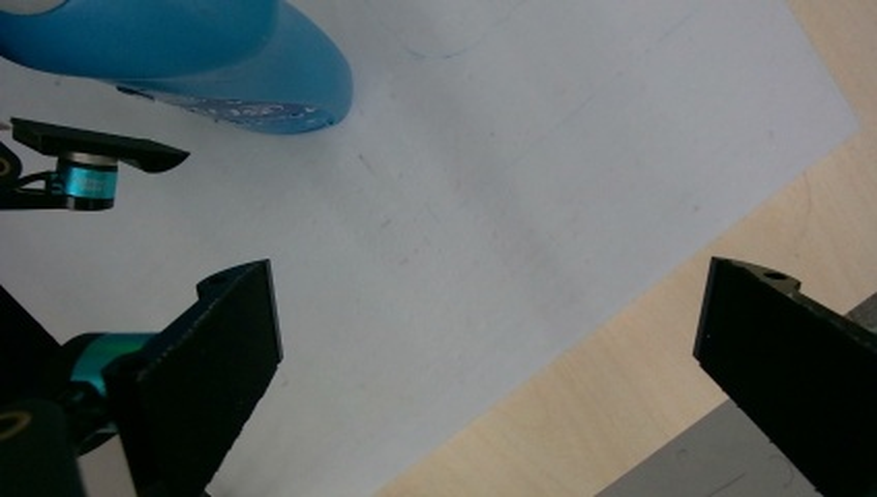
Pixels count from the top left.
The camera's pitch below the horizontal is 81°.
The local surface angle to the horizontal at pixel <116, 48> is 63°.
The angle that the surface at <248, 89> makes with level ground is 89°.
